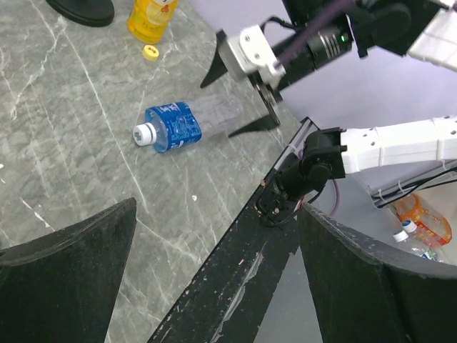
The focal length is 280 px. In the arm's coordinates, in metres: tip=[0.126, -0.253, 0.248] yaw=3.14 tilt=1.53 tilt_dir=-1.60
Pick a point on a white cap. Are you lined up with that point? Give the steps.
White cap: at (145, 133)
Going straight down, the gripper lands at: (104, 292)
Offset right in the picture ≈ -0.006 m (measured in the arm's xy plane; from this camera angle, the point appears right of the landing spot)
Offset up in the picture ≈ 0.215 m
Picture right, in the arm's axes = (cos(yaw), sin(yaw)) = (cos(3.14), sin(3.14)) = (-1.000, 0.002)
Picture up, in the arm's axes = (-sin(yaw), cos(yaw)) = (-0.002, -1.000)
Move = offset right × picture right + offset up × picture up = -0.006 × (-1.000, 0.002) + 0.215 × (-0.002, -1.000) = (0.006, -0.215) m
New position = tip + move = (0.126, -0.253) + (0.006, -0.215) = (0.132, -0.468) m
Length of the move = √(0.006² + (-0.215)²) = 0.215 m
Lined up (within 0.02 m)? 0.215 ≥ 0.02, so no
